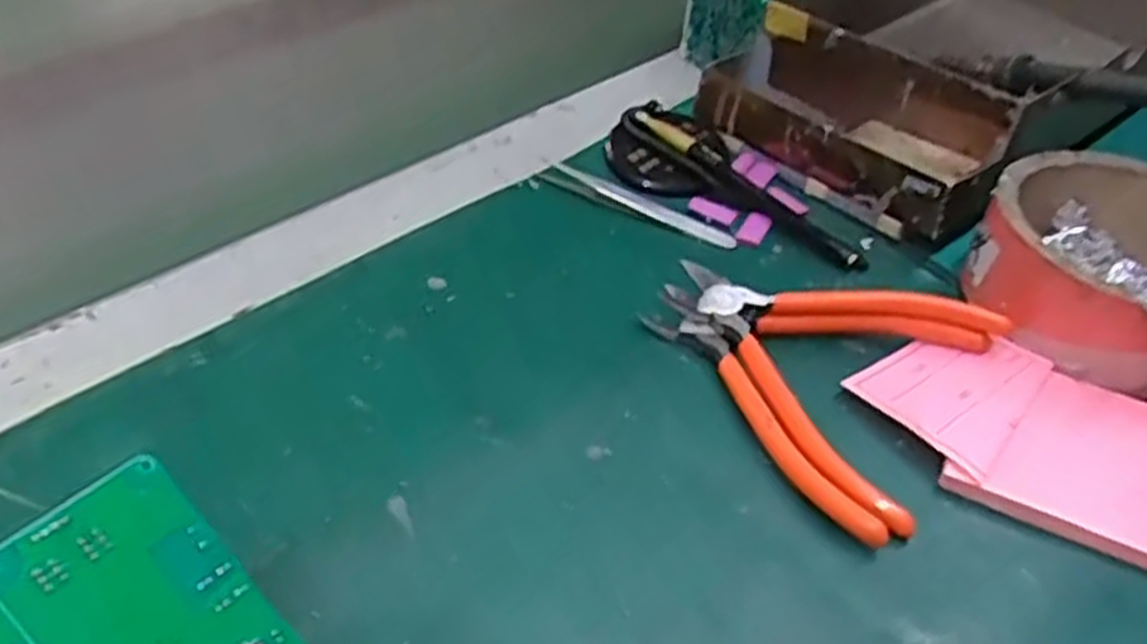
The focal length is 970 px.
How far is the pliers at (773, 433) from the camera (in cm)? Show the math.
Opposite edges: (680, 307), (896, 536)
Real size across the line of sight ≈ 13.3 cm
Size in the image = √((896 − 680)² + (536 − 307)²) = 315 px
Depth = focal length × real size ÷ size in the image = 970 × 13.3 ÷ 315 = 41.0 cm
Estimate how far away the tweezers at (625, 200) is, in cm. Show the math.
Opposite edges: (545, 171), (737, 245)
Real size across the line of sight ≈ 10.9 cm
Size in the image = √((737 − 545)² + (245 − 171)²) = 206 px
Depth = focal length × real size ÷ size in the image = 970 × 10.9 ÷ 206 = 51.3 cm
